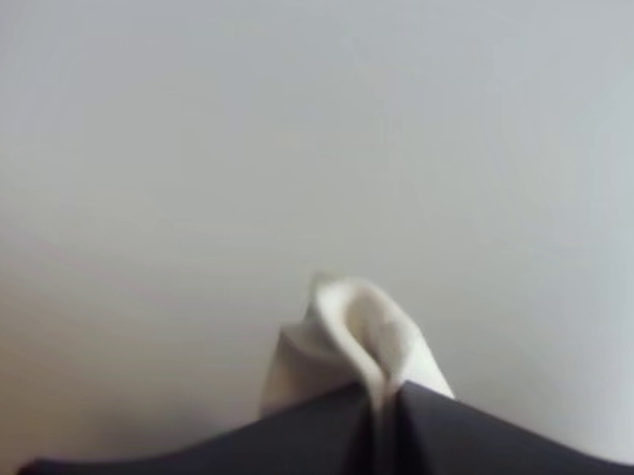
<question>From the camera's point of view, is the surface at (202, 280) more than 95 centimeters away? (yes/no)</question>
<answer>No.</answer>
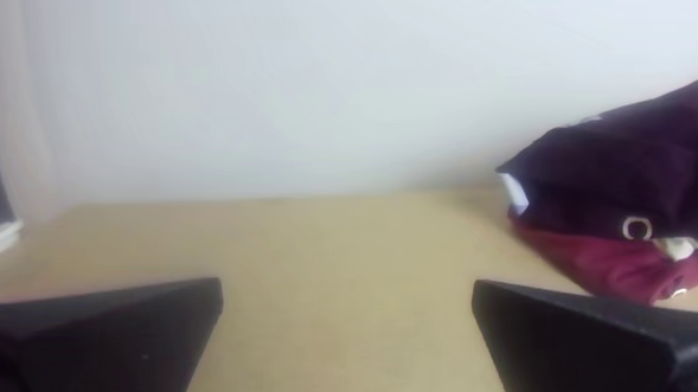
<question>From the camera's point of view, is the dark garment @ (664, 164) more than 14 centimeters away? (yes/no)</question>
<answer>Yes.</answer>
